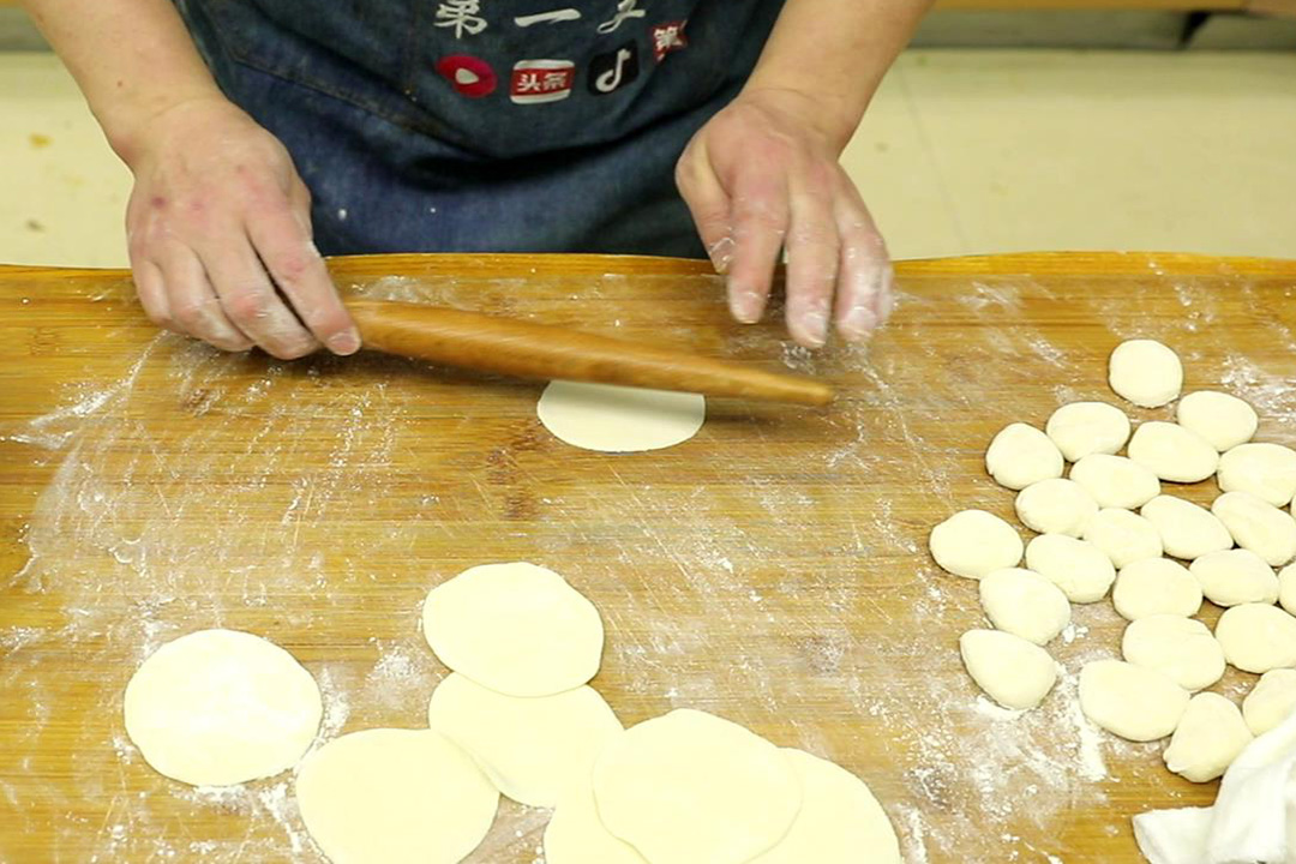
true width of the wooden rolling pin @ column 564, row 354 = 2cm
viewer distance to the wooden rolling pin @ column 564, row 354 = 96cm
